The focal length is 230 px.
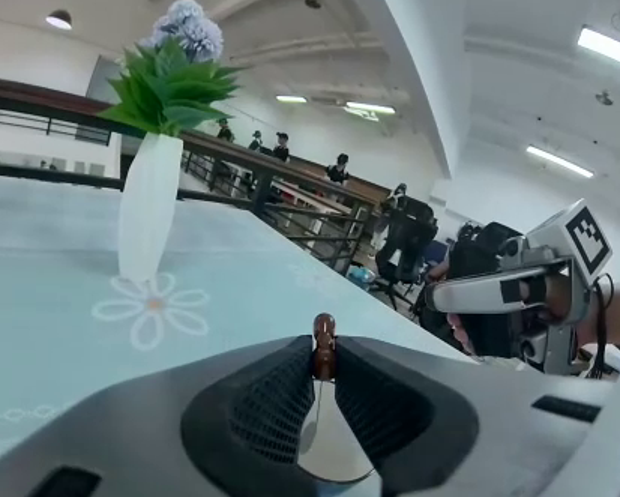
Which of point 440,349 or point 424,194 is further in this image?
point 424,194

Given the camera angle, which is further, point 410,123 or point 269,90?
point 269,90

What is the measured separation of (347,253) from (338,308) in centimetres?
187.5

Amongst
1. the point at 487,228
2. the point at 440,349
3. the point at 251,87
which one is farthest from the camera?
the point at 251,87

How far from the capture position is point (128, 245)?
0.269 metres

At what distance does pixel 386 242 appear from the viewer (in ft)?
7.544

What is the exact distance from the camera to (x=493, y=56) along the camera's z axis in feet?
5.829

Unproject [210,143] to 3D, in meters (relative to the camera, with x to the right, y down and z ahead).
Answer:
(-0.374, -0.385, 0.759)

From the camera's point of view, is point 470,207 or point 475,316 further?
point 470,207

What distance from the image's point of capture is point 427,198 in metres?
4.575

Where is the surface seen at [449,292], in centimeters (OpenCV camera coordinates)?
(12.2, 4.1, 18.0)

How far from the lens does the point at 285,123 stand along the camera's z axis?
5405 millimetres

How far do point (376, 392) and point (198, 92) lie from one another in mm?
296

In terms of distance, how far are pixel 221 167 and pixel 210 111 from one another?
12.973ft

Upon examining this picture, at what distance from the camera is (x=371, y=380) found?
0.079 metres

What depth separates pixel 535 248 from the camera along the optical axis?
175 mm

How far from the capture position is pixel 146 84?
182mm

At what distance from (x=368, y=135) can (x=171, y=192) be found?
18.325ft

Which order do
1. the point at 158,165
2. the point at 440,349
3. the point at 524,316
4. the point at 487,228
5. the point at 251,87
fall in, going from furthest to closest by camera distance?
the point at 251,87 > the point at 487,228 > the point at 440,349 > the point at 158,165 > the point at 524,316

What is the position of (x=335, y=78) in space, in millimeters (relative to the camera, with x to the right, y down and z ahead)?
(519, -3659, 4107)

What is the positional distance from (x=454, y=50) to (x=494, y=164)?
118.75 inches

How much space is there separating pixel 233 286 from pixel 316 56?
4.929 metres

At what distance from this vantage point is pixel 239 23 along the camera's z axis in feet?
10.214
